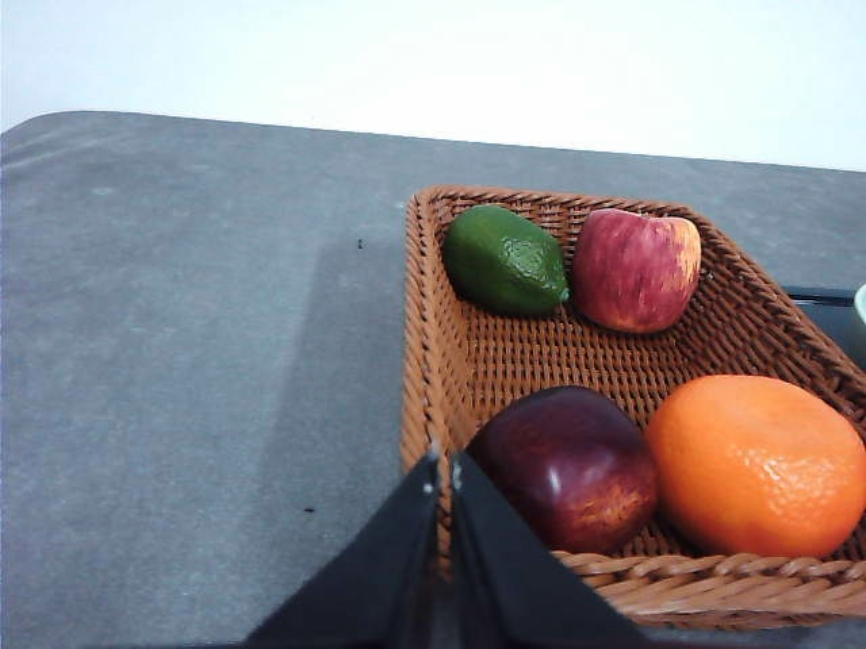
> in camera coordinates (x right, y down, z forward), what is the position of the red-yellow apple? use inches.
[4.0, -1.2, 13.1]
